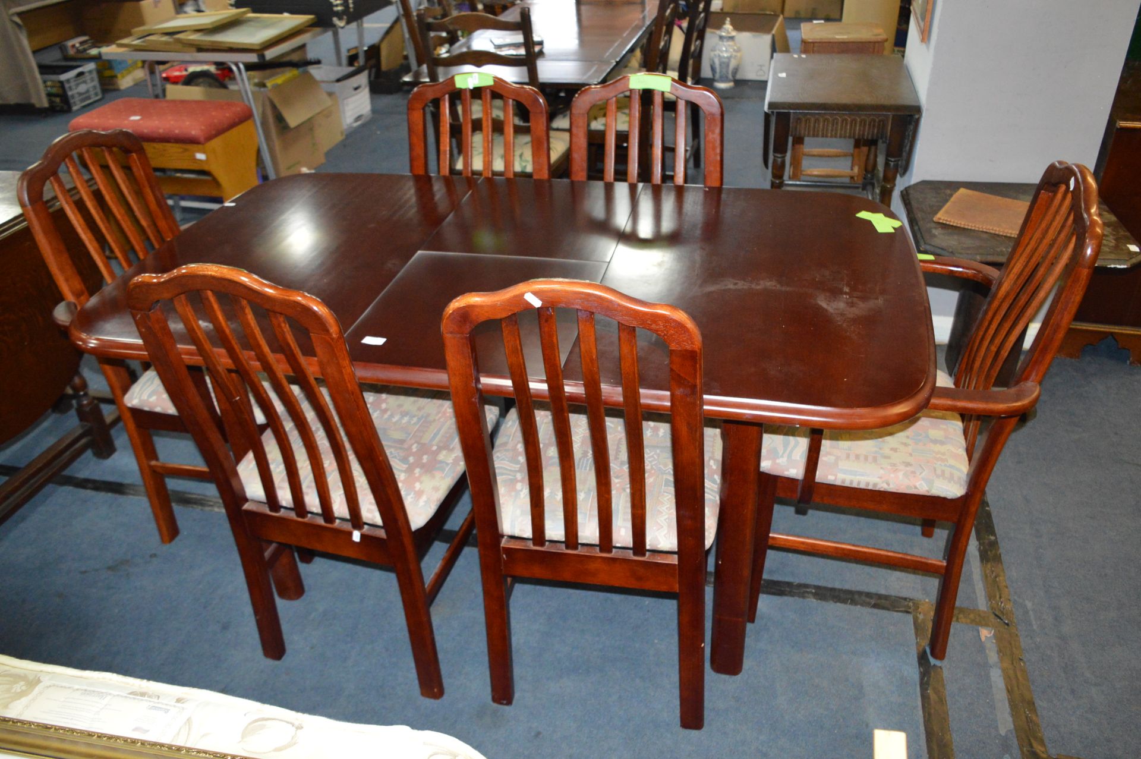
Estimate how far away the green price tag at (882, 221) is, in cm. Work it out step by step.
Endpoints: (856, 213), (896, 229)
True size: about 9.3 cm
Apparent size = sqrt((896 - 856)^2 + (229 - 213)^2) = 43 px
Focal length: about 840 px
Depth = focal length * true size / apparent size = 840 * 9.3 / 43 = 181.7 cm
